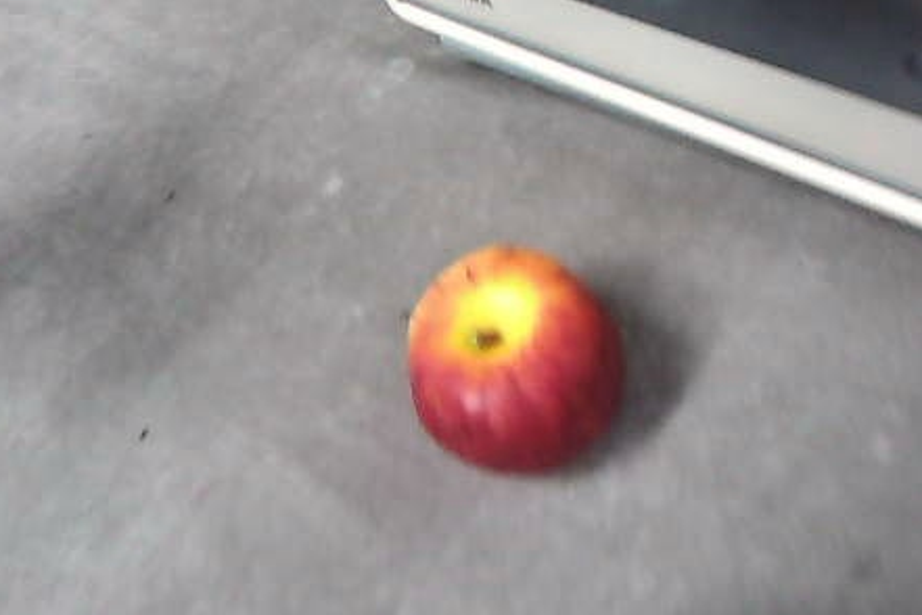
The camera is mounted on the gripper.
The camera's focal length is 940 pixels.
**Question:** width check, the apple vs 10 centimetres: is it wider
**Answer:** No

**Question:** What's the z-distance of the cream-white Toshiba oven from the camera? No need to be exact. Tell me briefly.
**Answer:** Depth: 27 centimetres.

